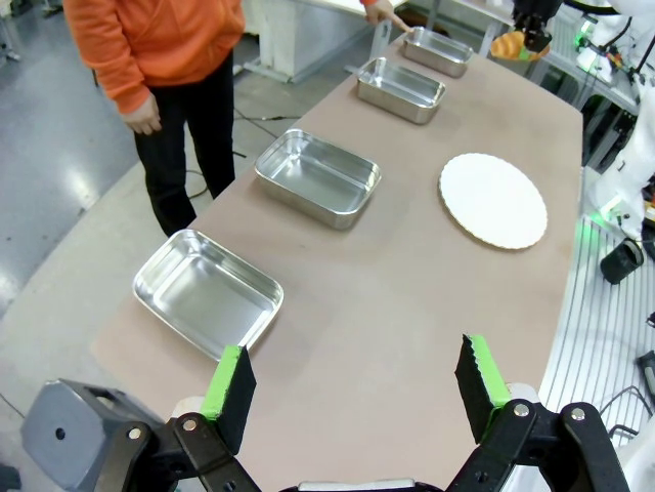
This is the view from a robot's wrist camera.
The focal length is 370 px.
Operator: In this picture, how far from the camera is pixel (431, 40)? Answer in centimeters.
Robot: 91.2 centimeters
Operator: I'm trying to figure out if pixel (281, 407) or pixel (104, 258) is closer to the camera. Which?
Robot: pixel (281, 407)
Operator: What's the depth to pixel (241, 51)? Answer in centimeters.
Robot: 242.5 centimeters
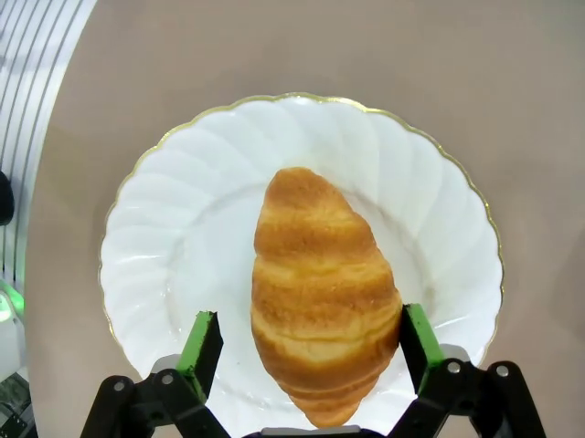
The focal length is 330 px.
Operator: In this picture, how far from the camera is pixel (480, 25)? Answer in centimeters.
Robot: 12.4 centimeters
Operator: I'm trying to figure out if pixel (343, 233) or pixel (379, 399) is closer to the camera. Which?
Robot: pixel (343, 233)
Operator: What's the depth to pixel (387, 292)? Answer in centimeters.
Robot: 13.0 centimeters
